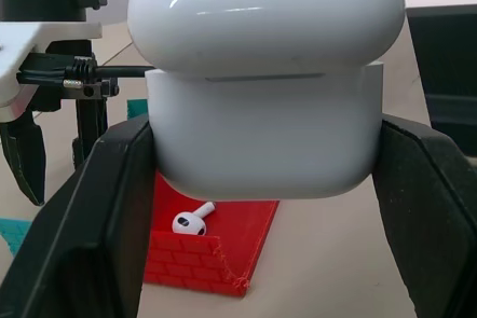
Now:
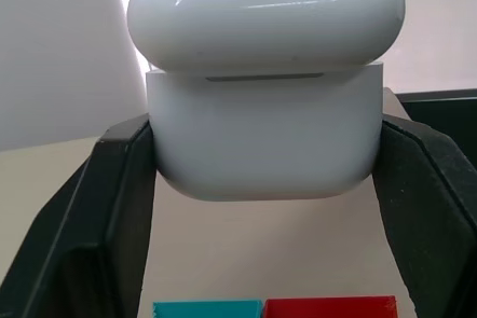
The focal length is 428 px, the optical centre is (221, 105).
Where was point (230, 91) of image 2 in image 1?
moved
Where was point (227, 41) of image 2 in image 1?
moved
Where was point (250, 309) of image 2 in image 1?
hidden
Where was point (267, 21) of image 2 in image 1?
moved
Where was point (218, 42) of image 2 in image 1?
moved
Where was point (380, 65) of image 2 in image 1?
on the gripper
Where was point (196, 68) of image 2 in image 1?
on the gripper
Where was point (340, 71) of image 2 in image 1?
on the gripper
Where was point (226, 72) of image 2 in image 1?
on the gripper
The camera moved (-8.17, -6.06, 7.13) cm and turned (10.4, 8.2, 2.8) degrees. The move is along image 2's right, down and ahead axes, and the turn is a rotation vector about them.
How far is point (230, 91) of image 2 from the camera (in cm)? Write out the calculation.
In image 1: it moved, so can't triangulate
Depth by eye ≈ 8.4 cm
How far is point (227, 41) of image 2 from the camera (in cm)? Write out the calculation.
In image 1: it moved, so can't triangulate
Depth by eye ≈ 7.3 cm
